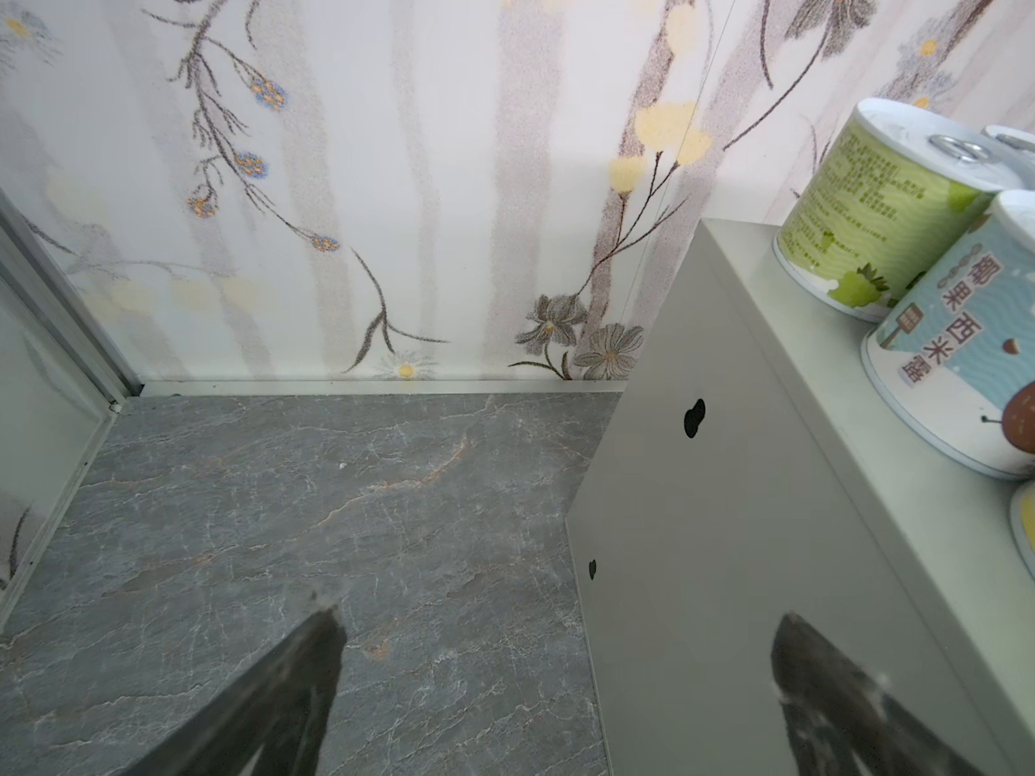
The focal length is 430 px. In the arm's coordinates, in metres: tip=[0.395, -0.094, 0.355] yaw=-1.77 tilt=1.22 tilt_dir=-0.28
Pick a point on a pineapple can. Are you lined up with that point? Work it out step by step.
Pineapple can: at (909, 176)
Spot straight below the gripper: (460, 761)
Error right in the image ≈ 0.124 m
Error up in the image ≈ 0.136 m
Image right, in the arm's axes = (cos(yaw), sin(yaw)) = (cos(-1.77), sin(-1.77)) = (-0.198, -0.980)
Image up, in the arm's axes = (-sin(yaw), cos(yaw)) = (0.980, -0.198)
Move = error right · image right + error up · image up = 0.124 · (-0.198, -0.980) + 0.136 · (0.980, -0.198) = (0.109, -0.148) m
Target = tip + move = (0.395, -0.094) + (0.109, -0.148) = (0.504, -0.242) m
Distance to move = √(0.109² + (-0.148)²) = 0.184 m
Lined up (within 0.02 m)? 0.184 ≥ 0.02, so no
